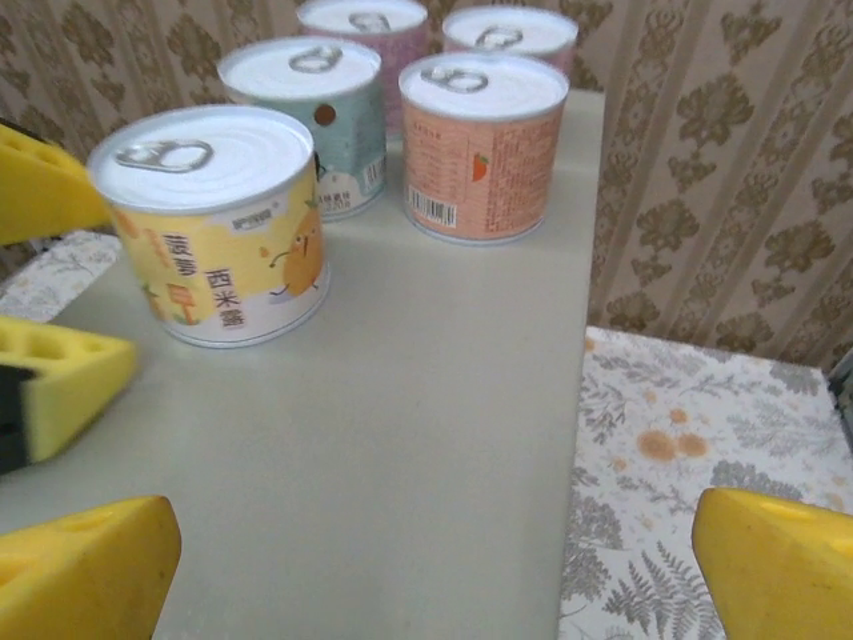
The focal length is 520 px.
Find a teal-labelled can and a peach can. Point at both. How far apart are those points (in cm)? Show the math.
Teal-labelled can: pixel (321, 80), depth ≈ 23.1 cm
Peach can: pixel (481, 112), depth ≈ 20.8 cm
Gap across the image ≈ 7.3 cm
Depth gap = 23.1 - 20.8 = 2.3 cm
Straight-line distance = sqrt(gap across the image^2 + depth gap^2) = sqrt(7.3^2 + 2.3^2) = 7.7 cm
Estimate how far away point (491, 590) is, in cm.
14.0
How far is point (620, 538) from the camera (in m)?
0.500
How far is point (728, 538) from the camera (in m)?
0.084
